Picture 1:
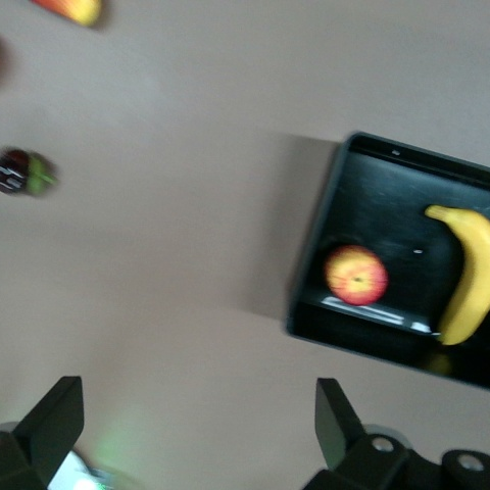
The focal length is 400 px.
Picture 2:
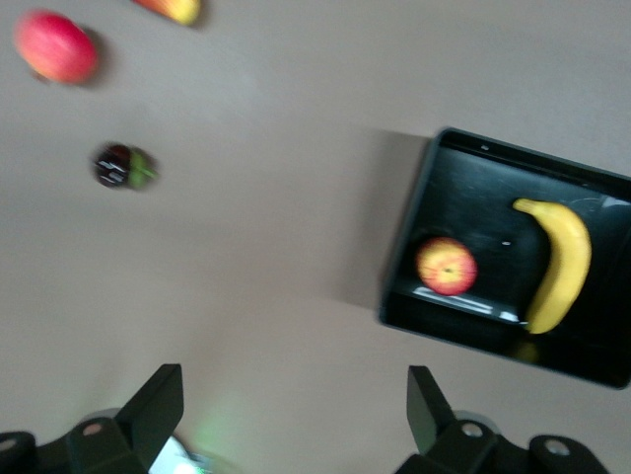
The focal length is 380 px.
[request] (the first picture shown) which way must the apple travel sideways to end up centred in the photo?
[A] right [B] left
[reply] [B] left
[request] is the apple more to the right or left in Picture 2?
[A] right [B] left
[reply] [A] right
